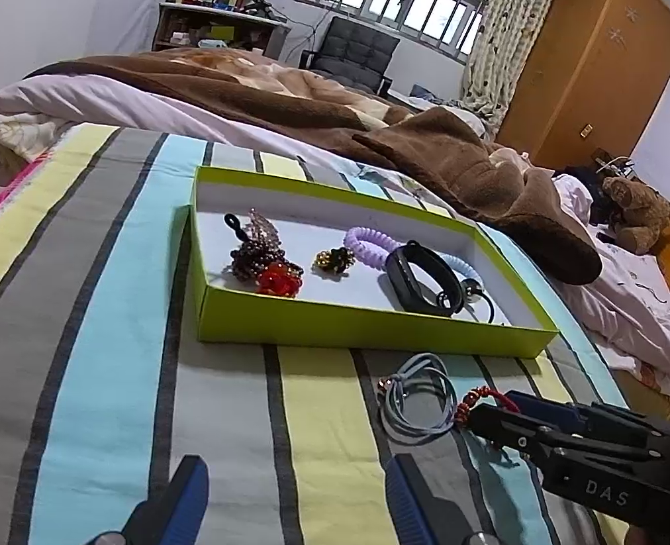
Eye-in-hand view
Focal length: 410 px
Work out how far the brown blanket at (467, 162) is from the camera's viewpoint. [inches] 31.0 in
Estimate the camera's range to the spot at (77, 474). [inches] 4.4 in
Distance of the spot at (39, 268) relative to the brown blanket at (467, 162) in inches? 30.5 in
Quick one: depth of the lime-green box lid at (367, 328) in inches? 8.7 in
